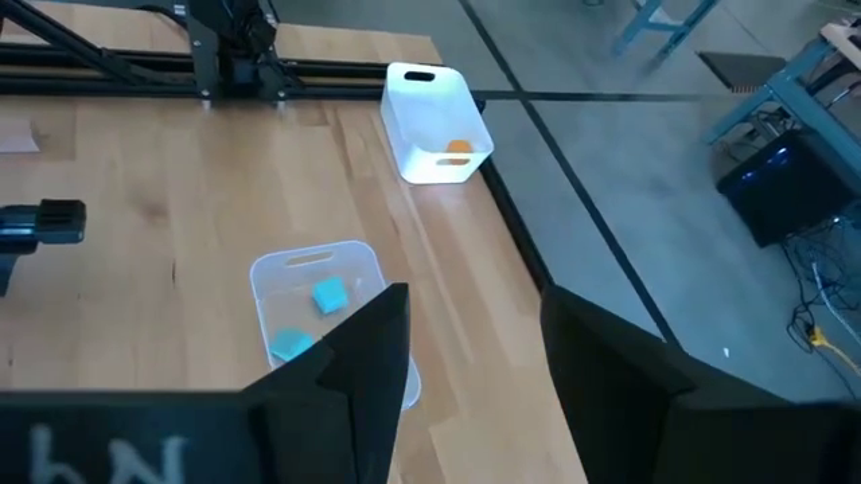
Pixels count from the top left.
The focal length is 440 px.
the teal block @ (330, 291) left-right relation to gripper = Left
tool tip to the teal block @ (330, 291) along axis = 0.371 m
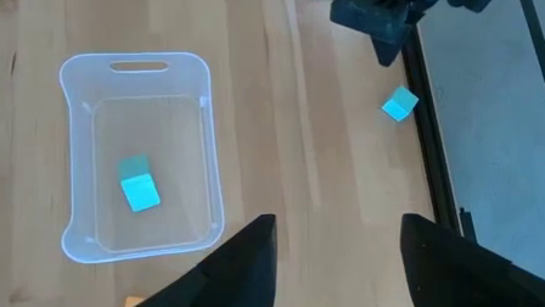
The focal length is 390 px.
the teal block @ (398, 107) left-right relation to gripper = Right
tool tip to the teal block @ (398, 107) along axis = 0.419 m
